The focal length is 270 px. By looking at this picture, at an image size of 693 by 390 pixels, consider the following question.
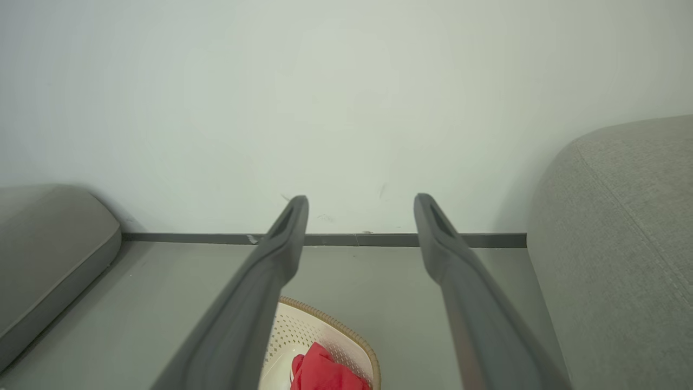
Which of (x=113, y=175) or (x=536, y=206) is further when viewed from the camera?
(x=113, y=175)

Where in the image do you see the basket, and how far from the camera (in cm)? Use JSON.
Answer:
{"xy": [346, 333], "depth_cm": 40.0}

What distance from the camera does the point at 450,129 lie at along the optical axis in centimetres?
47.6

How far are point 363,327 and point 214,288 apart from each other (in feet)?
1.50

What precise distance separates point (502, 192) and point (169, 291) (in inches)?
36.52

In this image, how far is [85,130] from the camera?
0.73 meters

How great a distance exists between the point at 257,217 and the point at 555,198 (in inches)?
27.36

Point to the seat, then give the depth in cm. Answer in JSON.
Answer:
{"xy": [622, 244], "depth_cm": 24.1}

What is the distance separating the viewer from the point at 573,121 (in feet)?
1.35

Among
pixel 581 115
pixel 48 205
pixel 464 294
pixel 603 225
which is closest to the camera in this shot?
pixel 464 294

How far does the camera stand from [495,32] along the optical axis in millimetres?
372

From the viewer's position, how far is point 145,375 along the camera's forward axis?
0.58 m

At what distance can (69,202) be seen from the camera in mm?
809

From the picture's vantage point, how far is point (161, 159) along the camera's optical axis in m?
0.73

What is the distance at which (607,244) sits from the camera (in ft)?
0.84

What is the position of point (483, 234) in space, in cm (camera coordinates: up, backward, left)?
(-9.9, -61.1, -31.7)

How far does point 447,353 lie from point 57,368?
969 mm

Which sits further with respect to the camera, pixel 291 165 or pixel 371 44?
pixel 291 165

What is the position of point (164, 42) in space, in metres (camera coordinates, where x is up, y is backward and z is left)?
(0.292, -0.514, 0.357)
